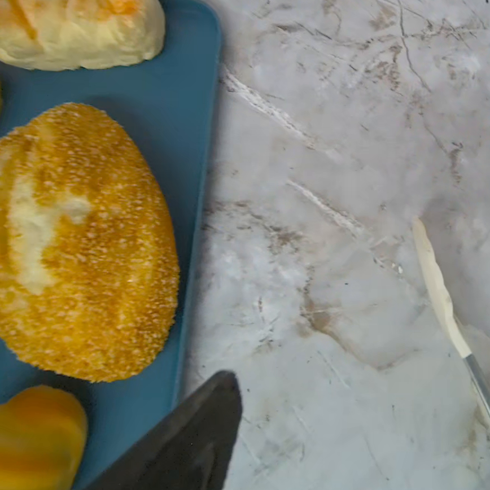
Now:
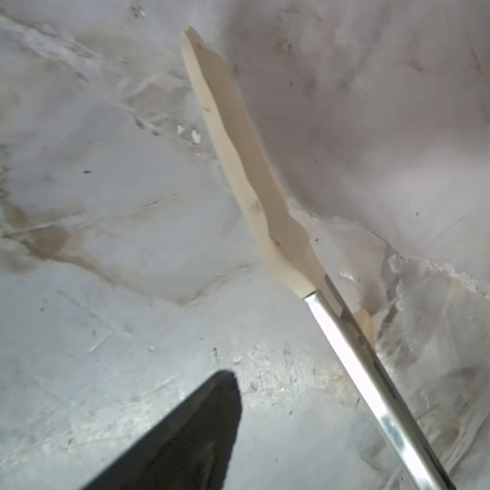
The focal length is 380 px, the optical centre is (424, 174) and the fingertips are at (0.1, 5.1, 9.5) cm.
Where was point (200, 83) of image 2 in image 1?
[423, 236]
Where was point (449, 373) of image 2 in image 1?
out of view
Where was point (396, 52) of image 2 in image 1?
out of view
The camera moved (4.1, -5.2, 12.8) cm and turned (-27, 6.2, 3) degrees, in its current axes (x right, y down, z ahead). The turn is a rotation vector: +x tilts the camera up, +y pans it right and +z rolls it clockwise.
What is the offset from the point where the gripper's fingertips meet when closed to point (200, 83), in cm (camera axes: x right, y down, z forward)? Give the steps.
In image 1: (423, 236)
Lens distortion: small
Without the rotation = (423, 236) rotated by (27, -6.2, -3) degrees = (379, 53)
Shift in x = 379 - 200 = 179 px
Pixels from centre = 379 - 424 = -45 px
Depth = (focal length × move right - pixels from centre × move ahead) / shift = (380 × 4.1 - (-45) × 12.8) / 179 = (1558 - (-576)) / 179 = 2134 / 179 = 11.9 cm
Right of the camera ≈ -7.0 cm
Down from the camera ≈ -2.7 cm
From the fingertips = (right, down, depth) - fingertips = (-7.0, -2.7, 11.9) - (0.1, 5.1, 9.5) = (-7.1, -7.8, 2.4) cm
Is that point where the fingertips would close? no
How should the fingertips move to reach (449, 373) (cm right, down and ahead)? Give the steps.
In image 1: out of view, so can't triangulate
Estimated depth ≈ 18.3 cm
Right of the camera ≈ 1.2 cm
Down from the camera ≈ 9.0 cm
From the fingertips = (right, down, depth) - fingertips = (1.2, 9.0, 18.3) - (0.1, 5.1, 9.5) = (1.1, 3.9, 8.8) cm
Is that point where the fingertips would close? no
